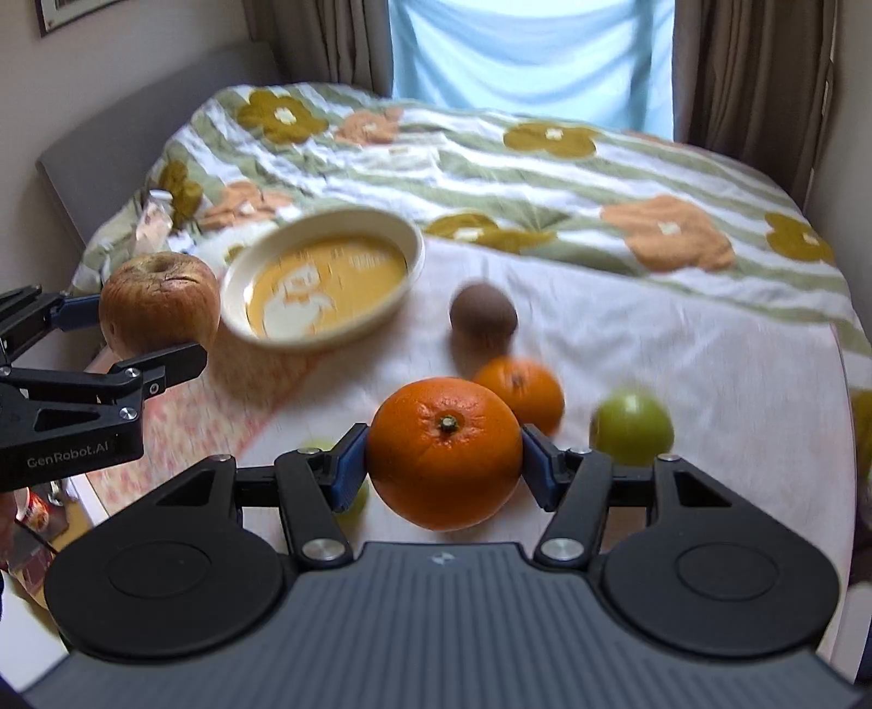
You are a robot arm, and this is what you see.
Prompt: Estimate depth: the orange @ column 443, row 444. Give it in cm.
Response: 11.3 centimetres

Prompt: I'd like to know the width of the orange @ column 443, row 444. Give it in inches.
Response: 1.9 inches

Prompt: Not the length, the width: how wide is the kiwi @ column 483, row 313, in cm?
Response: 5.5 centimetres

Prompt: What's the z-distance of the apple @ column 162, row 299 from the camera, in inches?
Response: 6.0 inches

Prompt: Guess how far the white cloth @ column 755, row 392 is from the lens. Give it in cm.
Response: 25.1 centimetres

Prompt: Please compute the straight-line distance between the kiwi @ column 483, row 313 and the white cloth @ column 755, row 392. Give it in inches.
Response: 9.2 inches

